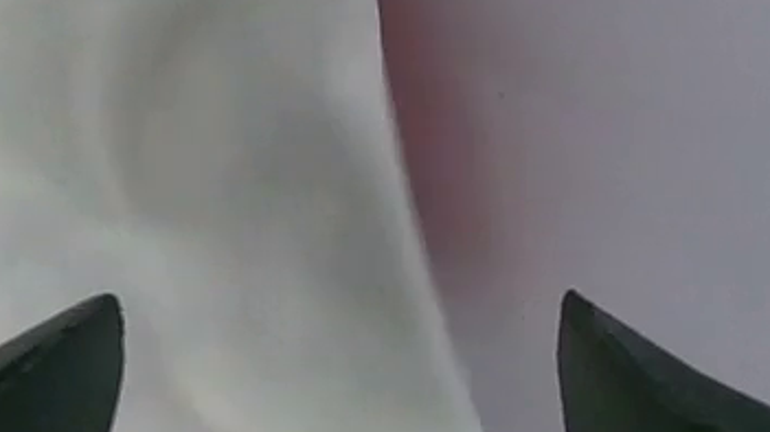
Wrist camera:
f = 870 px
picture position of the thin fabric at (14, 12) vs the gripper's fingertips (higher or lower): higher
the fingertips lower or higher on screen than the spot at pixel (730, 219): lower
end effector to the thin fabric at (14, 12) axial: 8 centimetres
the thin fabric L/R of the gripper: left
